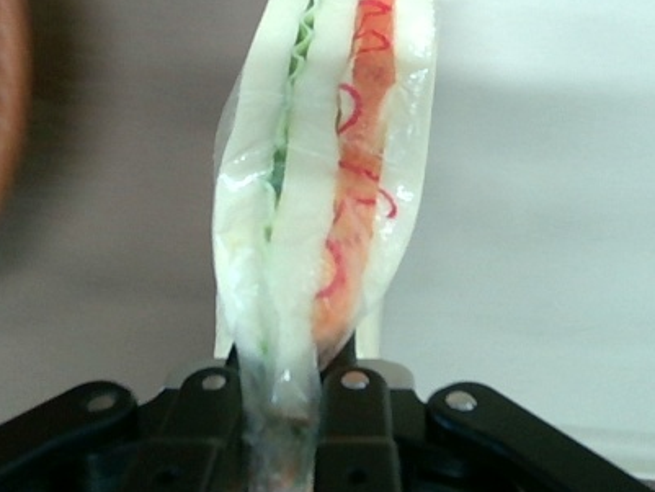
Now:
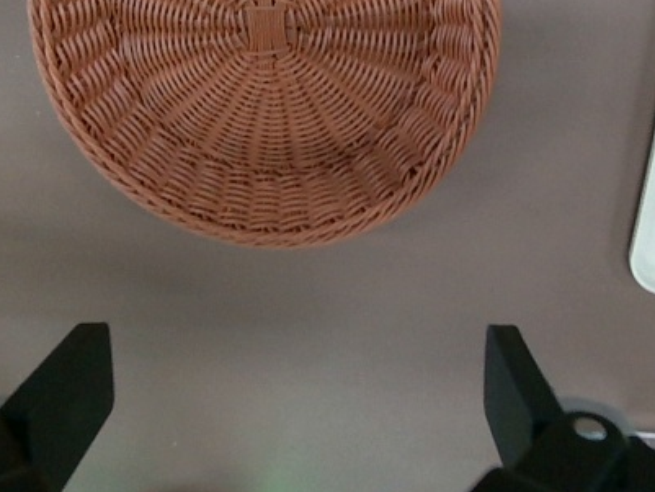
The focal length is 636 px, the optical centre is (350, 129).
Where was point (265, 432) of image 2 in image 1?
out of view
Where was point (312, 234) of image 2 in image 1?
out of view
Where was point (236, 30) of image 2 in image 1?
out of view
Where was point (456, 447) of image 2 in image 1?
out of view
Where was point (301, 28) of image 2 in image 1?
out of view
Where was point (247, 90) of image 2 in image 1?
out of view
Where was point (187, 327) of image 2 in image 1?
out of view
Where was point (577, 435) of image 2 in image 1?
on the gripper
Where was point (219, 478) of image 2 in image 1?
out of view
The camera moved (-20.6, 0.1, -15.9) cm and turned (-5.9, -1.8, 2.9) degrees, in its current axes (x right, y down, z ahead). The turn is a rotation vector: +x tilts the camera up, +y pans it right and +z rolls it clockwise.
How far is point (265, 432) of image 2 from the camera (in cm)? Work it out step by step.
Match in image 1: out of view, so can't triangulate
Depth by eye: about 57.7 cm
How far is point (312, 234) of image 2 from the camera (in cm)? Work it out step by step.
Match in image 1: out of view, so can't triangulate
Depth by eye: about 43.8 cm
